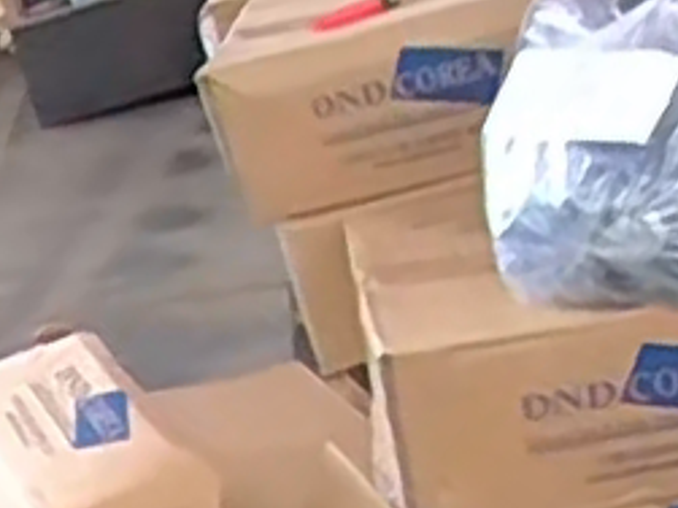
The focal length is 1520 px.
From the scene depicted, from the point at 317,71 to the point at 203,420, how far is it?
13.99 inches

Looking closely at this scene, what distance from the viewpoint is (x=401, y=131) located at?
1.26 metres

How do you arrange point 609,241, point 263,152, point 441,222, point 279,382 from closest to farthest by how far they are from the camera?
point 609,241, point 441,222, point 263,152, point 279,382

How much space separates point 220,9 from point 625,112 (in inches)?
30.50

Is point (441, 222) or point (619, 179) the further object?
point (441, 222)

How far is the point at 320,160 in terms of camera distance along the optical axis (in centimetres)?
130.2

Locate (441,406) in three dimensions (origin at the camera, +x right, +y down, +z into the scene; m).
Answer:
(0.066, 0.098, 0.983)

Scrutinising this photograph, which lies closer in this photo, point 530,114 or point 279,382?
point 530,114

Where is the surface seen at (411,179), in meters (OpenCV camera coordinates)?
(0.060, -0.062, 1.282)

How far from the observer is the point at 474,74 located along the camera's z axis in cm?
123.6

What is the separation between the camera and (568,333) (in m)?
0.96

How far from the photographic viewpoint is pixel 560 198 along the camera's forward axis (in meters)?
0.97

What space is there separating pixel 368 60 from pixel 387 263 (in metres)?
0.20

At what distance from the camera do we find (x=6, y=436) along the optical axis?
48.18 inches

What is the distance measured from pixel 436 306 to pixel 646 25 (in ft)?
0.77

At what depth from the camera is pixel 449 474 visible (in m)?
1.01

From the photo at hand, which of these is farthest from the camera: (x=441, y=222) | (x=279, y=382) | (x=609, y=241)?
(x=279, y=382)

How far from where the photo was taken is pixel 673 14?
3.434 ft

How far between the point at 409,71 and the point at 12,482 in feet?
1.50

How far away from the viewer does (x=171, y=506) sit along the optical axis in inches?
43.29

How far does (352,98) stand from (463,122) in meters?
0.09

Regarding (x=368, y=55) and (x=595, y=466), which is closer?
(x=595, y=466)

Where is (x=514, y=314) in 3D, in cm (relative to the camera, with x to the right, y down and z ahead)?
(11.3, 3.9, 99.1)
